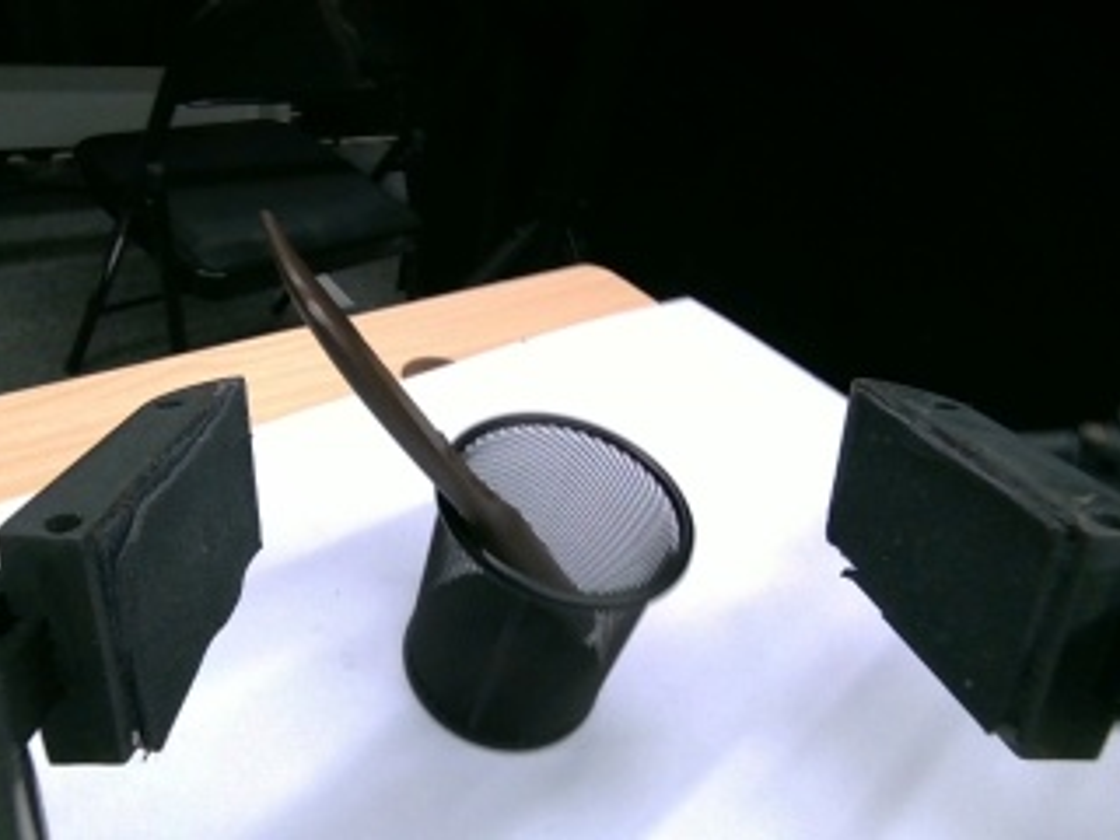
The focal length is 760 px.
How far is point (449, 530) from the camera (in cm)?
24.2
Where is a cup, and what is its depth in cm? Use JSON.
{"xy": [516, 638], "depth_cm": 24.9}
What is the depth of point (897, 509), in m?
0.09
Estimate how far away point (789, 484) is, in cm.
45.9
